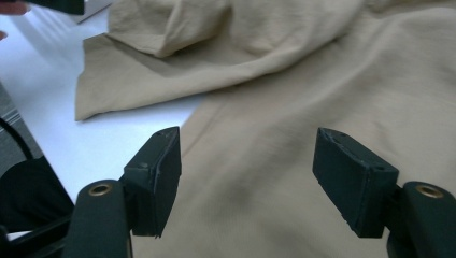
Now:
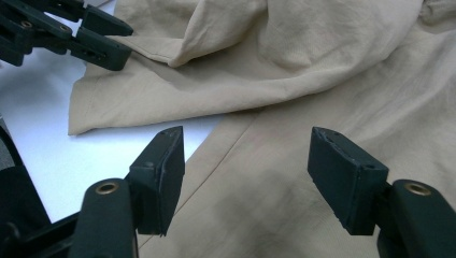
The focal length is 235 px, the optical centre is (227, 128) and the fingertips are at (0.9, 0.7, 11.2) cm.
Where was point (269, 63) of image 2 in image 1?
[240, 51]
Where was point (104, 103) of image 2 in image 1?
[104, 92]
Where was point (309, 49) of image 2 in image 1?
[269, 37]
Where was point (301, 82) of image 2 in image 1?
[263, 62]
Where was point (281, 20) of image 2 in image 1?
[244, 14]
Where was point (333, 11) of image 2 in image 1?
[285, 4]
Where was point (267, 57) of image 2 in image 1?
[237, 46]
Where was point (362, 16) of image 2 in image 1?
[307, 6]
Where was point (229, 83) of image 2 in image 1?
[207, 69]
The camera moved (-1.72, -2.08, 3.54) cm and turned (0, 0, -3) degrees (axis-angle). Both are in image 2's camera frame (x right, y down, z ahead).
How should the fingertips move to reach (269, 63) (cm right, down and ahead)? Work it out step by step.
Match in image 1: (240, 51)
Lens distortion: small
Corrected for the turn = (240, 51) rotated by (0, 0, 3) degrees = (244, 52)
Shift in x = 244 - 269 = -25 px
Pixels from centre = 244 - 227 = 17 px
Depth = (focal length * move right - pixels from centre * move ahead) / shift = (235 * (-1.72) - 17 * 3.54) / (-25) = (-404.2 - 60.18) / (-25) = -464.38 / (-25) = 18.6 cm
Right of the camera = (x - centre x) * depth / focal length = (269 - 227) * 18.6 / 235 = 3.3 cm
Down from the camera = (y - centre y) * depth / focal length = (63 - 128) * 18.6 / 235 = -5.1 cm
Offset = (right, down, depth) - fingertips = (3.3, -5.1, 18.6) - (0.9, 0.7, 11.2) = (2.4, -5.8, 7.4) cm
Is that point where the fingertips would close? no
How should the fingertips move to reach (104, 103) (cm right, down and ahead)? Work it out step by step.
Match in image 1: (104, 92)
Lens distortion: small
Corrected for the turn = (104, 92) rotated by (0, 0, 3) degrees = (106, 86)
Shift in y = 86 - 103 = -17 px
Pixels from centre = 86 - 128 = -42 px
Depth = (focal length * move down - pixels from centre * move ahead) / shift = (235 * (-2.08) - (-42) * 3.54) / (-17) = (-488.8 - (-148.68)) / (-17) = -340.12 / (-17) = 20.0 cm
Right of the camera: about -10.6 cm
Down from the camera: about -2.2 cm
Offset = (right, down, depth) - fingertips = (-10.6, -2.2, 20.0) - (0.9, 0.7, 11.2) = (-11.5, -2.9, 8.8) cm
Is that point where the fingertips would close? no
